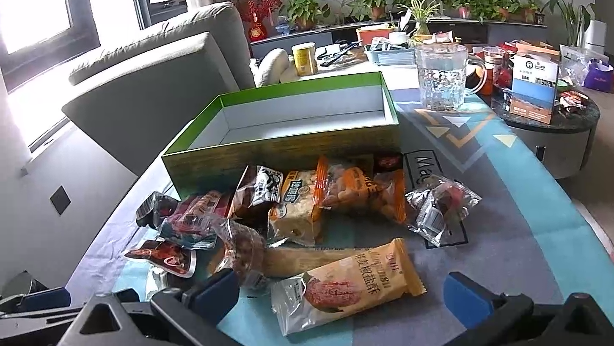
<question>Depth check: which is nearer the camera, the box located at (280, 126) or the grey armchair located at (137, 92)?</question>
<answer>The box.</answer>
<question>What's the z-distance of the tan biscuit packet located at (323, 295) from the camera? Round it.</question>
<answer>22 centimeters.</answer>
<question>Along its longest axis, how long is the tan biscuit packet located at (323, 295)? Round it.</question>
<answer>11 centimeters.</answer>
